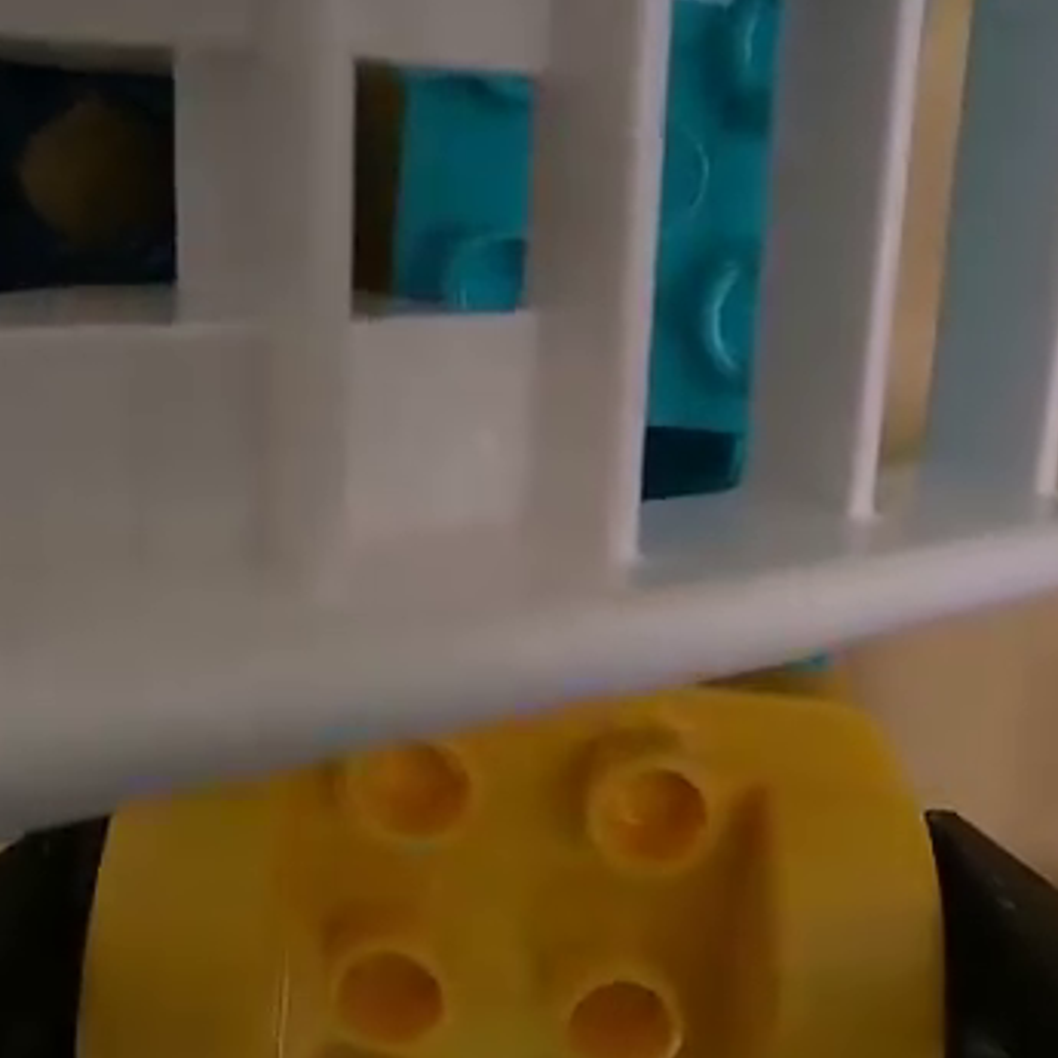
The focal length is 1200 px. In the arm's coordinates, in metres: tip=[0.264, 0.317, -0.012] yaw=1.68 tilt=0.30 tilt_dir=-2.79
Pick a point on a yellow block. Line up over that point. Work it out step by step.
Yellow block: at (516, 881)
Spot straight below the gripper: (498, 878)
Offset right in the picture: about 0.002 m
Offset up in the picture: about 0.010 m
Picture right, in the arm's axes = (cos(yaw), sin(yaw)) = (cos(1.68), sin(1.68)) = (-0.109, 0.994)
Picture up, in the arm's axes = (-sin(yaw), cos(yaw)) = (-0.994, -0.109)
Move = offset right * picture right + offset up * picture up = 0.002 * (-0.109, 0.994) + 0.010 * (-0.994, -0.109) = (-0.010, 0.001) m
Target = tip + move = (0.264, 0.317) + (-0.010, 0.001) = (0.254, 0.318) m
Distance to move = sqrt((-0.010)^2 + 0.001^2) = 0.010 m
Already lined up (within 0.02 m)? 0.010 < 0.02, so yes
